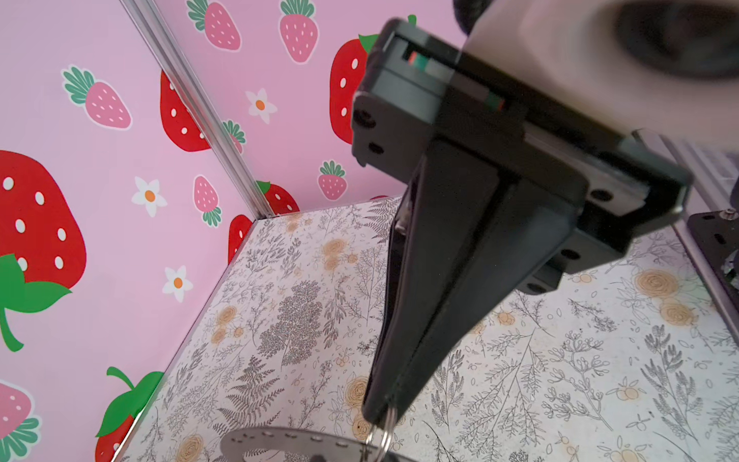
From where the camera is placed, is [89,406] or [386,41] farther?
[89,406]

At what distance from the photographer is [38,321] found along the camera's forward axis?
0.409 m

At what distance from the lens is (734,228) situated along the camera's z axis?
1.307 ft

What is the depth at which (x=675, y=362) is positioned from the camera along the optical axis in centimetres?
32.8

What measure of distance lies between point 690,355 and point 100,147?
780 millimetres

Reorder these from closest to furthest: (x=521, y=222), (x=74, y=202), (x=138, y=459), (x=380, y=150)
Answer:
(x=521, y=222) < (x=380, y=150) < (x=138, y=459) < (x=74, y=202)

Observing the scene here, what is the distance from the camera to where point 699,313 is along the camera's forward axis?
35.7 centimetres

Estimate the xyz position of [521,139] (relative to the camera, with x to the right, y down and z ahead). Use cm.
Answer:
(4.2, -2.3, 10.1)

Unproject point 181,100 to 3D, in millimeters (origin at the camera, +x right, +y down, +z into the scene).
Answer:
(-366, -232, 682)

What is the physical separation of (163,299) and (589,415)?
2.064 feet

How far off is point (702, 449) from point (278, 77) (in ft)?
2.361

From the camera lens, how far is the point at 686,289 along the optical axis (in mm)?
380

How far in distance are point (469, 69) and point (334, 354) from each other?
1.337 ft

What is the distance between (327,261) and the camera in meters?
0.603

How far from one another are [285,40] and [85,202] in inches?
15.46

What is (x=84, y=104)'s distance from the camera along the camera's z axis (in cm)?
51.2

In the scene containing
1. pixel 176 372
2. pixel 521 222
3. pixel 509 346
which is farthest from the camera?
pixel 176 372

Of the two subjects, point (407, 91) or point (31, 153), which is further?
point (31, 153)

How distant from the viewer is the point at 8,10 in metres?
0.448

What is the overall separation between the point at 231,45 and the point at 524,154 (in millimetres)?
667

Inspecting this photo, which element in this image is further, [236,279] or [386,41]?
[236,279]

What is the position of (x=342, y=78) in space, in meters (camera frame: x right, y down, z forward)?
(-0.049, -0.243, 0.627)

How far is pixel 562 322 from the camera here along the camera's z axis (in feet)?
1.284
